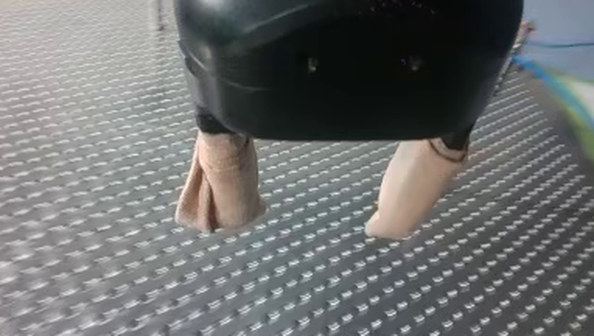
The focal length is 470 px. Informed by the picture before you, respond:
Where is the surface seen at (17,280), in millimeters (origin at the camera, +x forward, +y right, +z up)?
(299, -178, -72)

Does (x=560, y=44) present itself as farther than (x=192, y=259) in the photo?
Yes

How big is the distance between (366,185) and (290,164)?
0.243 feet

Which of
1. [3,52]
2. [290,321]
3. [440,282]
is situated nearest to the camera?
[290,321]

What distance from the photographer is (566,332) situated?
0.34 metres

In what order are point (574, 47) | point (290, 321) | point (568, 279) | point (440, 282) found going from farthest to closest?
point (574, 47) → point (568, 279) → point (440, 282) → point (290, 321)

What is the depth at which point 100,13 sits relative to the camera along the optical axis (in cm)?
64.9

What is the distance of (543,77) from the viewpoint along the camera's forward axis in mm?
731

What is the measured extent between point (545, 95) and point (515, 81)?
0.151 feet

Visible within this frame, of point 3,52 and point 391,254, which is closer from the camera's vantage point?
point 391,254

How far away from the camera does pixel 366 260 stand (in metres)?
0.36

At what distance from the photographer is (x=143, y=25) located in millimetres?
641

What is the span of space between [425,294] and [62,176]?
0.30m

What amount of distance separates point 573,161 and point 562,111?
131 millimetres

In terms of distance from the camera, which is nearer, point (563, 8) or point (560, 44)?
point (560, 44)

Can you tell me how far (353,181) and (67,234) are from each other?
9.58 inches

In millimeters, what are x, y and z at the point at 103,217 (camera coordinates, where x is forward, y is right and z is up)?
(354, -145, -37)

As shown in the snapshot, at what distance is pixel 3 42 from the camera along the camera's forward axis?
1.772 feet

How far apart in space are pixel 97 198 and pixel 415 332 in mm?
257

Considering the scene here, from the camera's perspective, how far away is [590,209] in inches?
18.39

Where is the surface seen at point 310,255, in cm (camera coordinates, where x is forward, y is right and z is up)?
(35.7, 1.0, -6.7)

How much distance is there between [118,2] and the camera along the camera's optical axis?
688 millimetres

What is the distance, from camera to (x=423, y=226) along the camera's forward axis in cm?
40.7
